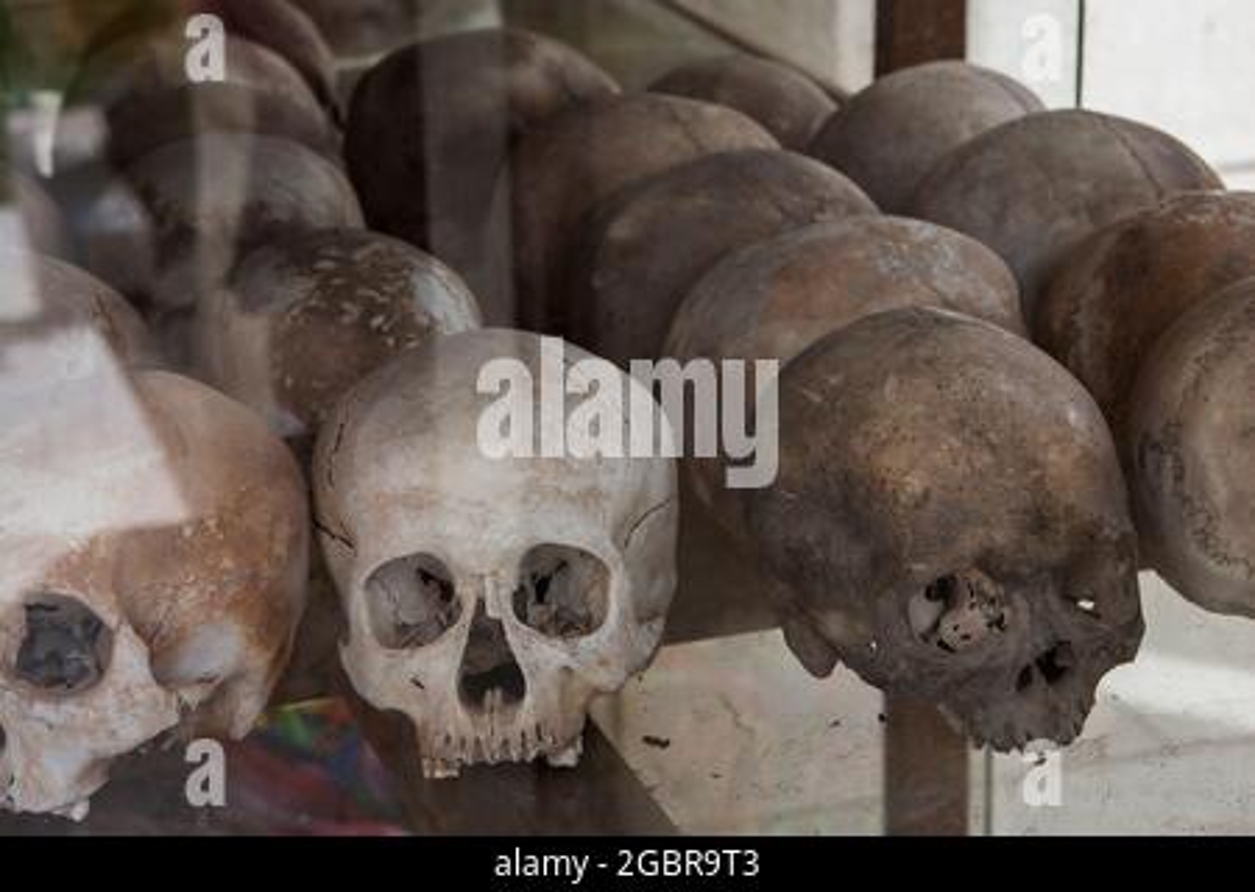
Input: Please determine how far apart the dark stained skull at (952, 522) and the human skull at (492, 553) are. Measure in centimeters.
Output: 17
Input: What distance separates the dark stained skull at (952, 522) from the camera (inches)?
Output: 43
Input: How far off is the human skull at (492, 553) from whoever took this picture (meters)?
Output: 1.11
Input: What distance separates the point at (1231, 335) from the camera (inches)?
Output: 45
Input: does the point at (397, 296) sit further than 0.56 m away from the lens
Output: yes
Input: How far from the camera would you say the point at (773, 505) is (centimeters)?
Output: 114
